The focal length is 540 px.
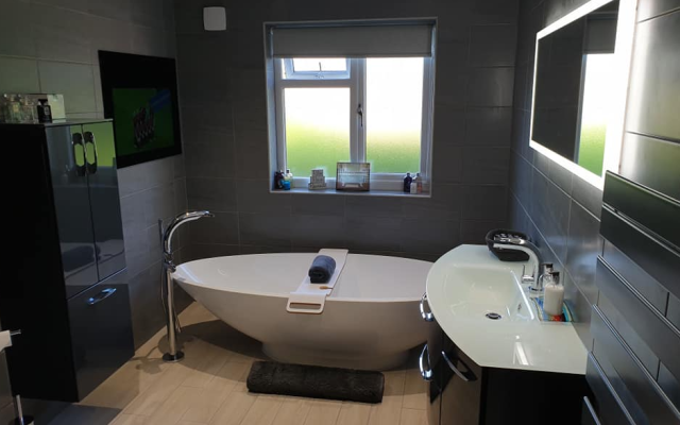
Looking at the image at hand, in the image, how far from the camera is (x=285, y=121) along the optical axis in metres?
4.30

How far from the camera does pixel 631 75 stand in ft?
4.19

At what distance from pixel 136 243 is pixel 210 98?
4.08ft

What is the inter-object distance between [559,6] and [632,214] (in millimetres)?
1607

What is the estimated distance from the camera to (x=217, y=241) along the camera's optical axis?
4.39 m

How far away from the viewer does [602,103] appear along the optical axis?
1.68 metres

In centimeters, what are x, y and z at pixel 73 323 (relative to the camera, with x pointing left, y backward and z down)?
(125, -255, 52)

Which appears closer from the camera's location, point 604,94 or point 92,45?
point 604,94

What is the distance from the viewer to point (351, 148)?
4254 mm

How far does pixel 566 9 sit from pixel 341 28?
1956mm

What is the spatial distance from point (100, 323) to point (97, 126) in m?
0.98

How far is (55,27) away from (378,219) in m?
2.41

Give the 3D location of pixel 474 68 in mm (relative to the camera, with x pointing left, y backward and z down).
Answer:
(-926, -3738, -992)

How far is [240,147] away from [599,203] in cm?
298

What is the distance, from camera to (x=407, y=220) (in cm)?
406

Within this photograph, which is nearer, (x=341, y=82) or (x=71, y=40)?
(x=71, y=40)

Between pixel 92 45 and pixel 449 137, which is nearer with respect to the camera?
pixel 92 45

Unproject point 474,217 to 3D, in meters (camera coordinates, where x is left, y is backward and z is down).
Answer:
(-0.98, -3.96, 0.03)

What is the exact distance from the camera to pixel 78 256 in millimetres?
2547

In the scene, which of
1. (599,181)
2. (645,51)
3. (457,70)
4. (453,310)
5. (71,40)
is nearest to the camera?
(645,51)

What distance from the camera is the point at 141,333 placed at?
12.4 feet

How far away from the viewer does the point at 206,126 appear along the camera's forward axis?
419cm

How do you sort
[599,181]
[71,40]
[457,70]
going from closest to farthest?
[599,181], [71,40], [457,70]
